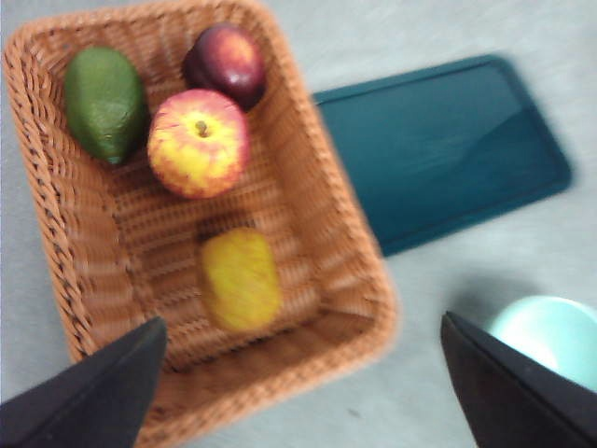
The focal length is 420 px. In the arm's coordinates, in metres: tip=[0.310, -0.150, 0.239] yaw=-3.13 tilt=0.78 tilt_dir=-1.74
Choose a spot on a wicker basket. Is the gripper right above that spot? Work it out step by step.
Wicker basket: at (121, 238)
Spot straight below the gripper: (263, 370)
Gap right in the picture: about -0.105 m
Gap up in the picture: about 0.095 m
Picture right, in the arm's axes = (cos(yaw), sin(yaw)) = (cos(-3.13), sin(-3.13)) = (-1.000, -0.012)
Picture up, in the arm's axes = (-sin(yaw), cos(yaw)) = (0.012, -1.000)
Move = gap right * picture right + gap up * picture up = -0.105 * (-1.000, -0.012) + 0.095 * (0.012, -1.000) = (0.106, -0.094) m
New position = tip + move = (0.310, -0.150) + (0.106, -0.094) = (0.416, -0.244) m
Length of the move = sqrt(0.106^2 + (-0.094)^2) = 0.142 m
Lined up (within 0.02 m)? 0.142 >= 0.02, so no
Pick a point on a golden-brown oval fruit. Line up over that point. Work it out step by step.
Golden-brown oval fruit: at (239, 275)
Spot straight below the gripper: (263, 370)
Gap right in the picture: about -0.018 m
Gap up in the picture: about 0.057 m
Picture right, in the arm's axes = (cos(yaw), sin(yaw)) = (cos(-3.13), sin(-3.13)) = (-1.000, -0.012)
Picture up, in the arm's axes = (-sin(yaw), cos(yaw)) = (0.012, -1.000)
Move = gap right * picture right + gap up * picture up = -0.018 * (-1.000, -0.012) + 0.057 * (0.012, -1.000) = (0.019, -0.057) m
New position = tip + move = (0.310, -0.150) + (0.019, -0.057) = (0.329, -0.207) m
Length of the move = sqrt(0.019^2 + (-0.057)^2) = 0.060 m
Lined up already (within 0.02 m)? 0.060 >= 0.02, so no
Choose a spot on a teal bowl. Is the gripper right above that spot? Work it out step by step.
Teal bowl: at (548, 329)
Spot straight below the gripper: (263, 370)
Gap right in the picture: about 0.244 m
Gap up in the picture: about 0.040 m
Picture right, in the arm's axes = (cos(yaw), sin(yaw)) = (cos(-3.13), sin(-3.13)) = (-1.000, -0.012)
Picture up, in the arm's axes = (-sin(yaw), cos(yaw)) = (0.012, -1.000)
Move = gap right * picture right + gap up * picture up = 0.244 * (-1.000, -0.012) + 0.040 * (0.012, -1.000) = (-0.244, -0.043) m
New position = tip + move = (0.310, -0.150) + (-0.244, -0.043) = (0.066, -0.193) m
Length of the move = sqrt((-0.244)^2 + (-0.043)^2) = 0.248 m
Lined up (within 0.02 m)? 0.248 >= 0.02, so no
